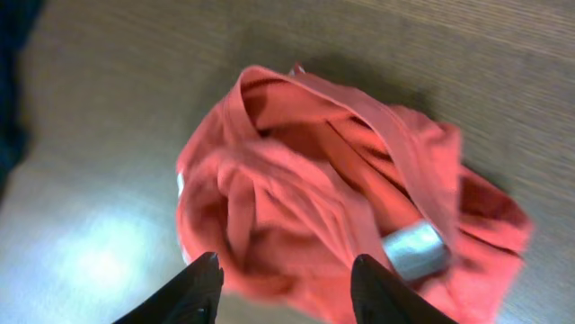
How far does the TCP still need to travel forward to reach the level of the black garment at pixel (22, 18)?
0.293 metres
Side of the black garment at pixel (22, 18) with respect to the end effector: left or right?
Left
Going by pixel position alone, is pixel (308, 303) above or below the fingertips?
Below
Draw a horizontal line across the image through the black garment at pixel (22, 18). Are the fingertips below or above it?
Below
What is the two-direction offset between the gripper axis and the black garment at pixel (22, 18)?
Left: 0.300 metres, up: 0.082 metres
